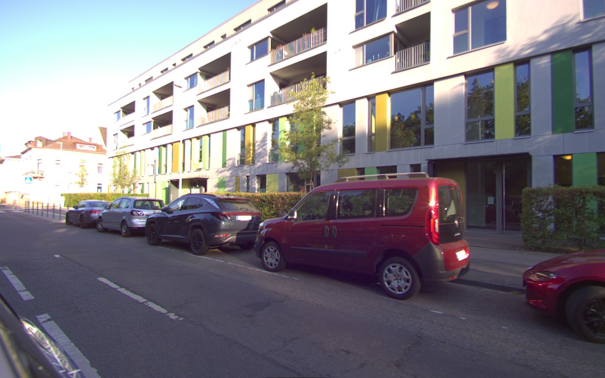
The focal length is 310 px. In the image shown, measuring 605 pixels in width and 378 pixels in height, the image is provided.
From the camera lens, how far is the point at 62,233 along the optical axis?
11.9 m

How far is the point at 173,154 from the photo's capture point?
31074 millimetres

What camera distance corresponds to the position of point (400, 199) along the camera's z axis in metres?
5.25

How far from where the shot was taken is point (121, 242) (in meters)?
9.60

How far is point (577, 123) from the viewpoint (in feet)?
37.0

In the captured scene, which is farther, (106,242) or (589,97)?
(589,97)

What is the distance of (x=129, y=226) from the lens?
12.0 meters

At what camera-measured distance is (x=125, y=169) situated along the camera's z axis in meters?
32.8

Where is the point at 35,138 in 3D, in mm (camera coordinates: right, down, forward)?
(-43792, -8050, 52476)

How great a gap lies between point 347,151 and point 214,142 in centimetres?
1332

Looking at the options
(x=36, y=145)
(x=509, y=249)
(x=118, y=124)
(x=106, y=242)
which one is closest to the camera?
(x=509, y=249)

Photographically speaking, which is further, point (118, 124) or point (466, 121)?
point (118, 124)

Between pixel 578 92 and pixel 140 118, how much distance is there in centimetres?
3787

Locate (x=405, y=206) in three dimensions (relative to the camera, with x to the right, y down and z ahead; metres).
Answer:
(1.62, 0.27, 4.74)

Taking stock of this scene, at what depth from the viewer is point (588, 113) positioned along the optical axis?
36.2ft

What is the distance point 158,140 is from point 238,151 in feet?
44.2

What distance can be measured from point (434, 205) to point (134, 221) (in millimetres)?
11091

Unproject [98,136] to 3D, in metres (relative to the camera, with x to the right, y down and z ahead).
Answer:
(-41.59, -10.43, 65.53)

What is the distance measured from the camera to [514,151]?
1249 cm

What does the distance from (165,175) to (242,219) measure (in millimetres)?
26650

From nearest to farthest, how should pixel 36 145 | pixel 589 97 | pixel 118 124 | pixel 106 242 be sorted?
pixel 106 242
pixel 589 97
pixel 118 124
pixel 36 145

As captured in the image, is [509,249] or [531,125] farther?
[531,125]

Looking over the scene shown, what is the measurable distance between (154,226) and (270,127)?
1357 centimetres
